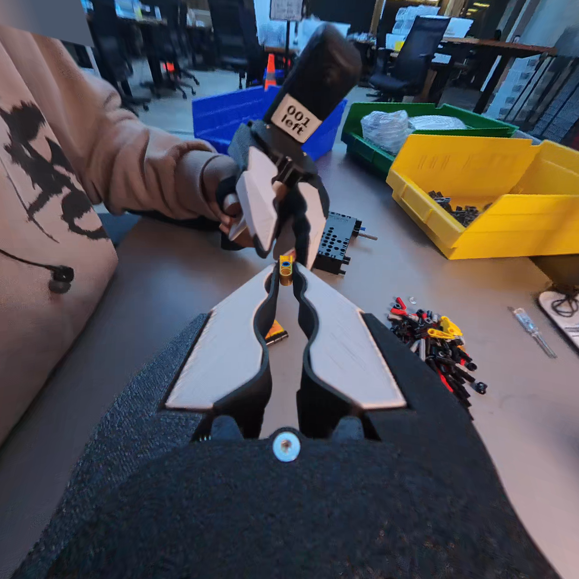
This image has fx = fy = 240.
Depth reading at the spot at (91, 133) (centimetres)? Answer in a sentence.
Seen from the camera, the spot at (91, 133) lies at a depth of 28.5 cm.

i need the depth for the spot at (149, 87)
Answer in centimetres. Answer in a sentence.
From where the picture was taken, the spot at (149, 87) is about 368.0 cm away.

The spot at (419, 200) or the spot at (386, 354), which one's closer? Answer in a sentence.
Looking at the spot at (386, 354) and the spot at (419, 200), what sits nearer the lens is the spot at (386, 354).

900 cm — is the spot at (142, 85) closer than that to the camera?
Yes

Give me the range from the camera to the spot at (463, 15). Answer in centimetres. Answer in a sentence.
In camera coordinates, the spot at (463, 15) has a depth of 465.5 cm.

Depth estimate for the spot at (269, 156), please. Answer in centimetres. Answer in a sentence.
The spot at (269, 156) lies at roughly 20.6 cm from the camera.

